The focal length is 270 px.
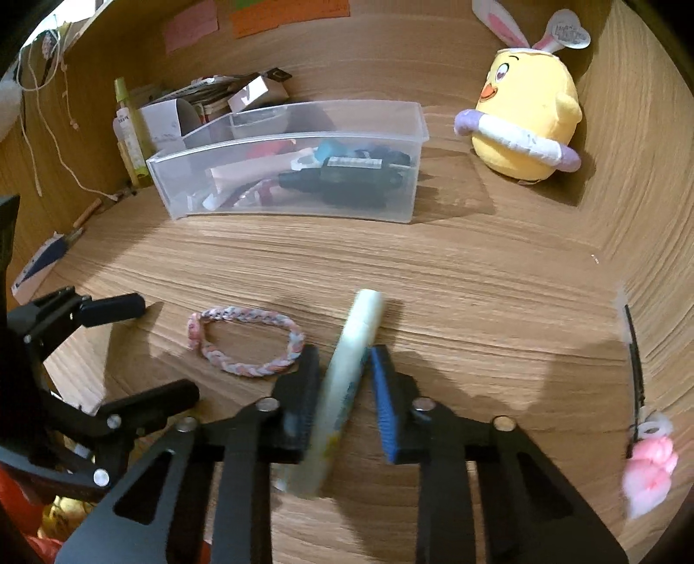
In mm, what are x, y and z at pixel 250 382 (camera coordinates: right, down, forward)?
(-47, 48, 126)

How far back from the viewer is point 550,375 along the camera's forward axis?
10.9cm

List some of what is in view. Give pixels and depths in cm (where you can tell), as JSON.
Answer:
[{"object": "pale tube", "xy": [347, 382], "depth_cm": 11.0}, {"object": "braided bracelet", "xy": [245, 340]}]

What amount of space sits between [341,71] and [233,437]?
45.7 centimetres

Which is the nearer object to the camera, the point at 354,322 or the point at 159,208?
the point at 354,322

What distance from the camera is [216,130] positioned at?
0.276 metres

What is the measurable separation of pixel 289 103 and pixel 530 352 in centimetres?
47.7

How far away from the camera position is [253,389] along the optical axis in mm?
123

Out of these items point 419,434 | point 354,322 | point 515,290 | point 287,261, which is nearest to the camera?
point 419,434

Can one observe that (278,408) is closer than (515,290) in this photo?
Yes

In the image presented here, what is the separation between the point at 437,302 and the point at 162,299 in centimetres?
19.4

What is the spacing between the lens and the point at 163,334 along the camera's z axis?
149 mm

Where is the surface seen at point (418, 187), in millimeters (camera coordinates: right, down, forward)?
(77, -102, 248)

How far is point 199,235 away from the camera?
0.223m

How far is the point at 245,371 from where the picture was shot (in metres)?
0.125

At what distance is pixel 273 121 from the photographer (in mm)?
293

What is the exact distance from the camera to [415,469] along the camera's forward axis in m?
0.092

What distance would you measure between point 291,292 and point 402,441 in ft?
0.389
